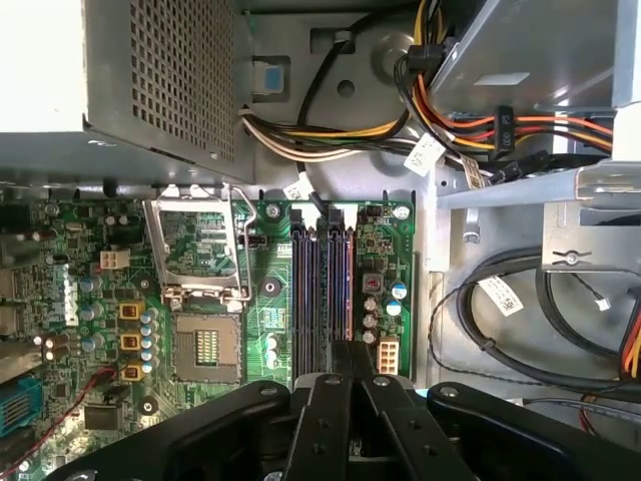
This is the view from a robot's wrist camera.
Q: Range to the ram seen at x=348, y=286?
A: Its depth is about 21.8 cm.
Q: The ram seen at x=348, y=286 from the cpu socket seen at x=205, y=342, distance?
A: About 9.1 cm.
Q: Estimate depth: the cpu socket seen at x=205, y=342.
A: The cpu socket seen at x=205, y=342 sits about 23.3 cm away.
